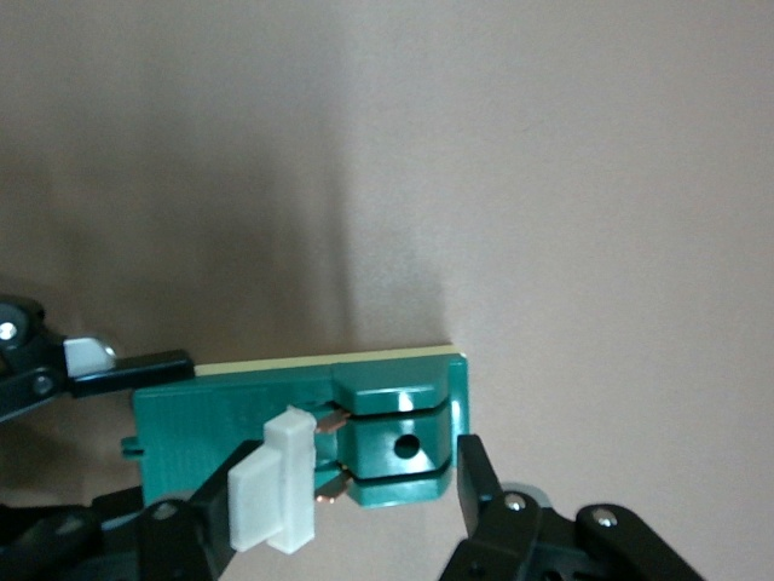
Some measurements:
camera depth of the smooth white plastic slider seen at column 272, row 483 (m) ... 0.128
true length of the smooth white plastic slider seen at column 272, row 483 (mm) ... 35
